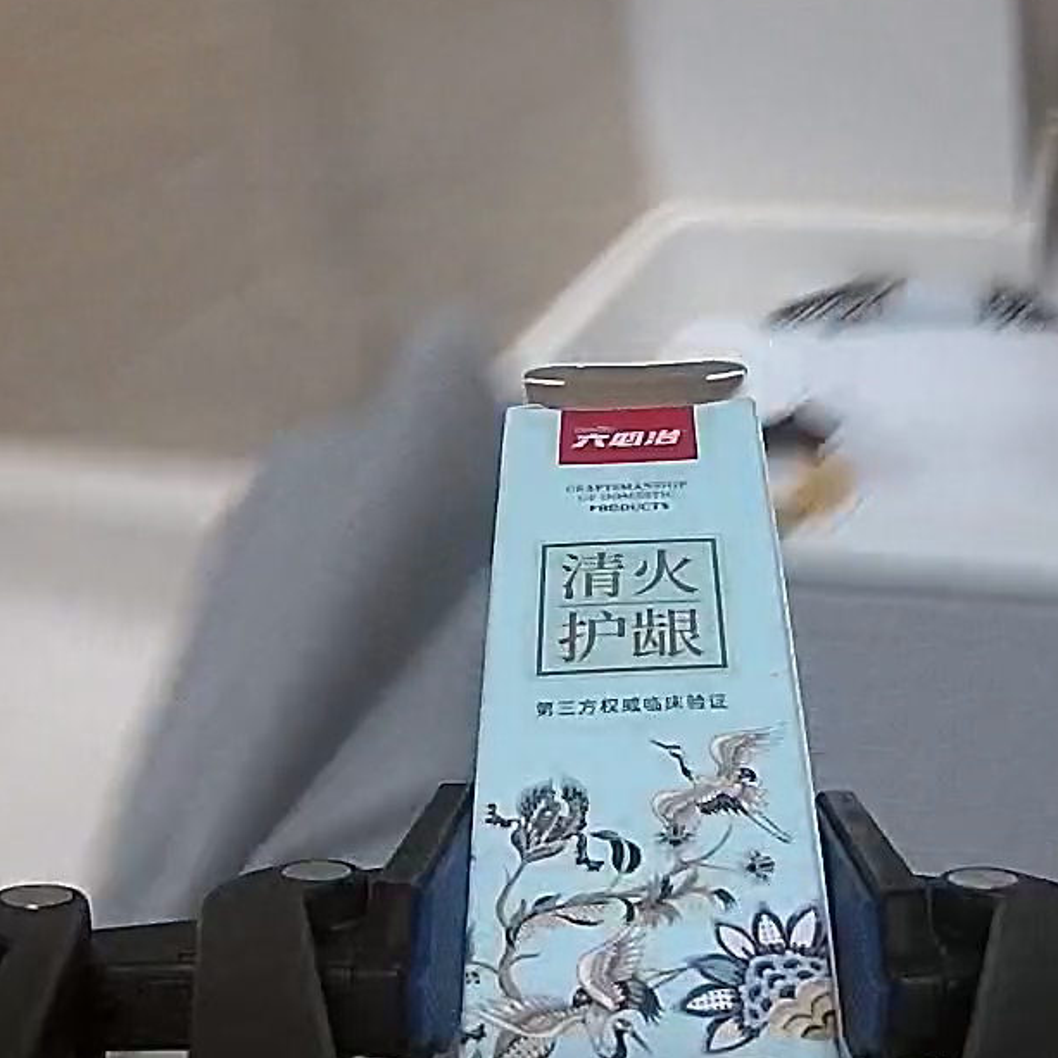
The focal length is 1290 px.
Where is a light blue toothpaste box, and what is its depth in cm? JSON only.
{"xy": [653, 1000], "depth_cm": 11.0}
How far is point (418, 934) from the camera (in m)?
0.105
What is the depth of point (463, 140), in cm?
42.8
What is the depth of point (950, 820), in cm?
30.9
